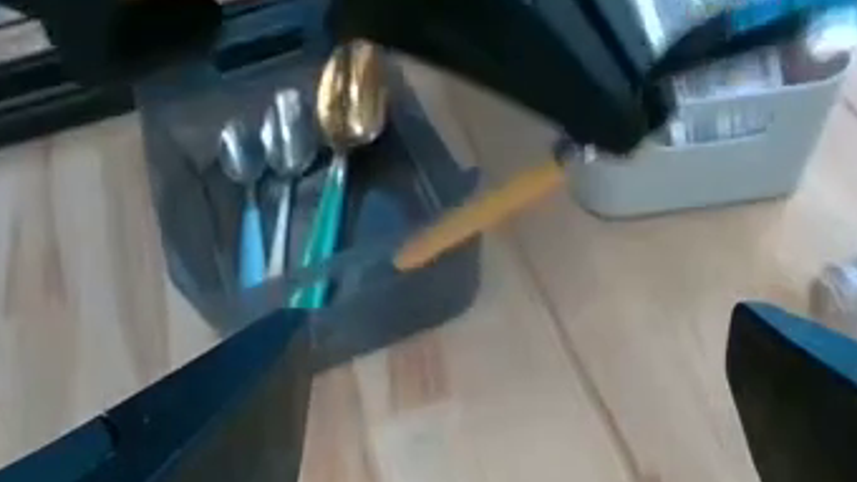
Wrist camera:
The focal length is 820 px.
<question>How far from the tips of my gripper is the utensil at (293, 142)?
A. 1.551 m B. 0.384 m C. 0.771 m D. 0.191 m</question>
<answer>B</answer>
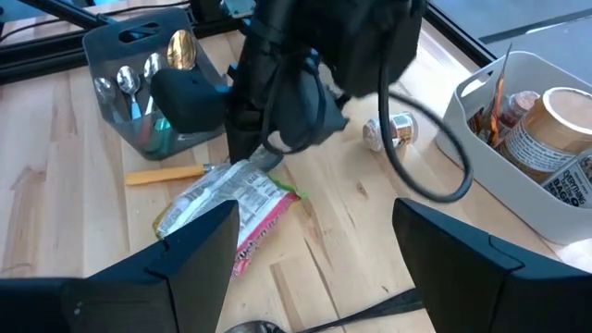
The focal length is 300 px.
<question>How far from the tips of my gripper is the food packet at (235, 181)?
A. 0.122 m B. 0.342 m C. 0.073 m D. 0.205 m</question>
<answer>D</answer>
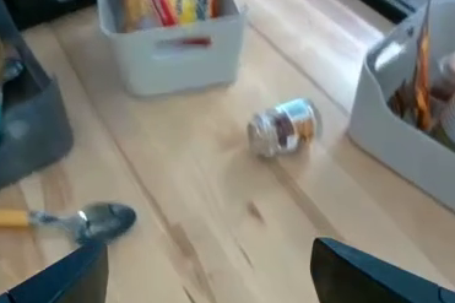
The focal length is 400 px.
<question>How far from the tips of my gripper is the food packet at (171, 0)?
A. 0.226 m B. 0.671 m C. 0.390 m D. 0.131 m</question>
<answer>C</answer>
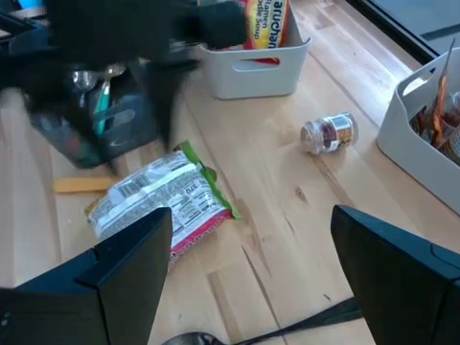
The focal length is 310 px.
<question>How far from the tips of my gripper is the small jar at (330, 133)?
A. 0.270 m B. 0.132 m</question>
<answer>A</answer>
